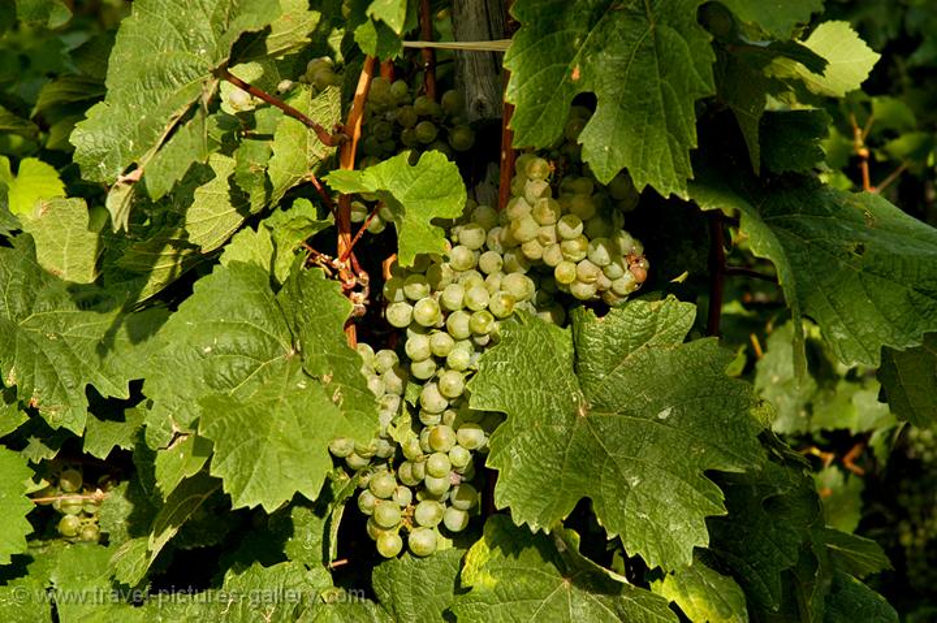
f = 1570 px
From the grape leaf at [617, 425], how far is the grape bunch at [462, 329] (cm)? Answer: About 8.1 cm
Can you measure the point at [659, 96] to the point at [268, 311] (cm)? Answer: About 19.4 cm
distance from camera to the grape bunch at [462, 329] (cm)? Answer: About 69.6 cm
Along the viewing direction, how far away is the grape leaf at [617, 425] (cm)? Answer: About 69.6 cm
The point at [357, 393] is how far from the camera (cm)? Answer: About 66.2 cm
